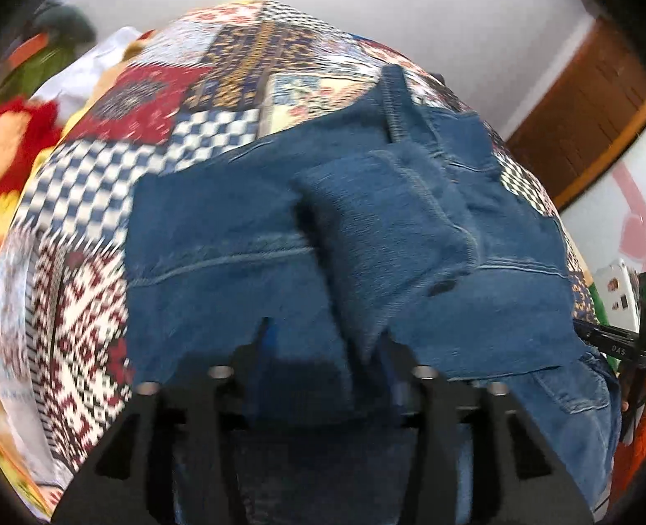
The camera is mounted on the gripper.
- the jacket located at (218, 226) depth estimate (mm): 153
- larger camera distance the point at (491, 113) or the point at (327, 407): point at (491, 113)
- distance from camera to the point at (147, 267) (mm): 136
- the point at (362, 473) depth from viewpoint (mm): 95
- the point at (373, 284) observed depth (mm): 115
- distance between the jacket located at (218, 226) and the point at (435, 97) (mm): 370
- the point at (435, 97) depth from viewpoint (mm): 306
